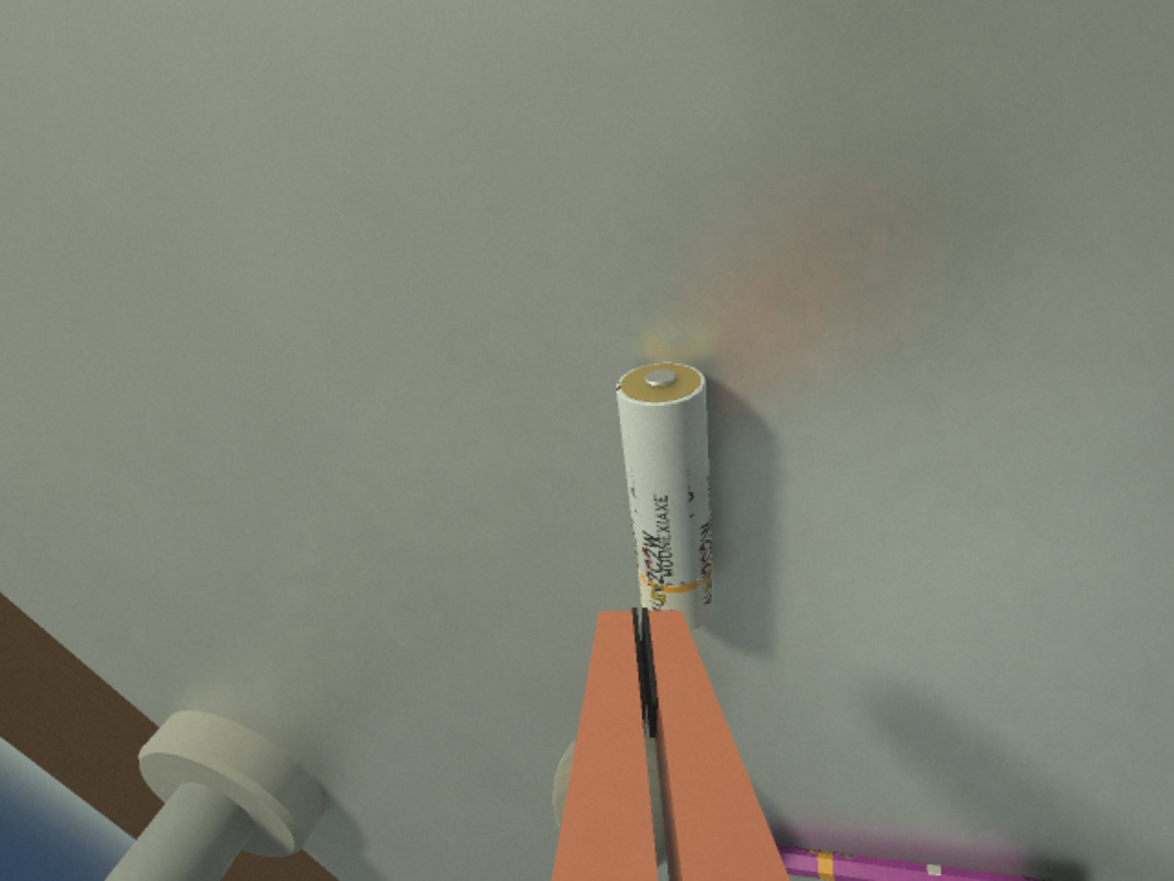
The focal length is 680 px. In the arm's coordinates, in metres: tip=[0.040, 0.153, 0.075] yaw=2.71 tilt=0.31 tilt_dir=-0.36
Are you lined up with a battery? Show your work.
Battery: pixel (668, 487)
Going straight down, the gripper lands at: (665, 536)
Gap right in the picture: about 0.000 m
Gap up in the picture: about 0.014 m
Picture right, in the arm's axes = (cos(yaw), sin(yaw)) = (cos(2.71), sin(2.71)) = (-0.908, 0.418)
Picture up, in the arm's axes = (-sin(yaw), cos(yaw)) = (-0.418, -0.908)
Move = gap right * picture right + gap up * picture up = 0.000 * (-0.908, 0.418) + 0.014 * (-0.418, -0.908) = (-0.006, -0.013) m
Goal = tip + move = (0.040, 0.153) + (-0.006, -0.013) = (0.034, 0.140) m
Distance to move = sqrt((-0.006)^2 + (-0.013)^2) = 0.014 m
Lined up (within 0.02 m)? 0.014 < 0.02, so yes
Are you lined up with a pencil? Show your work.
Pencil: pixel (875, 869)
Going straight down, the gripper lands at: (665, 536)
Gap right in the picture: about 0.075 m
Gap up in the picture: about -0.136 m
Picture right, in the arm's axes = (cos(yaw), sin(yaw)) = (cos(2.71), sin(2.71)) = (-0.908, 0.418)
Picture up, in the arm's axes = (-sin(yaw), cos(yaw)) = (-0.418, -0.908)
Move = gap right * picture right + gap up * picture up = 0.075 * (-0.908, 0.418) + (-0.136) * (-0.418, -0.908) = (-0.011, 0.155) m
Goal = tip + move = (0.040, 0.153) + (-0.011, 0.155) = (0.029, 0.308) m
Distance to move = sqrt((-0.011)^2 + 0.155^2) = 0.155 m
Lined up (within 0.02 m)? 0.155 >= 0.02, so no
